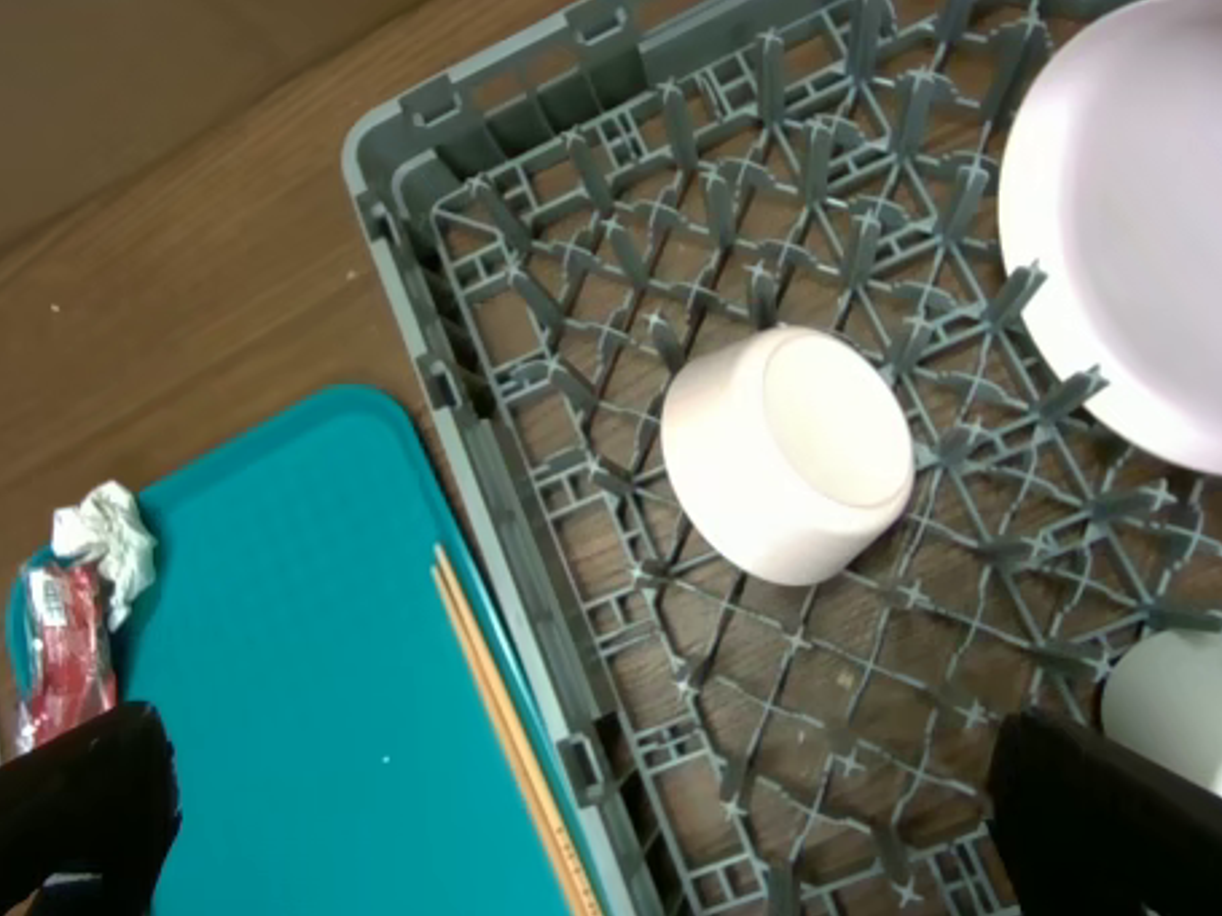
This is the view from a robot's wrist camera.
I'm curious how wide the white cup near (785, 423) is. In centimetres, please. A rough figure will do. 11 centimetres
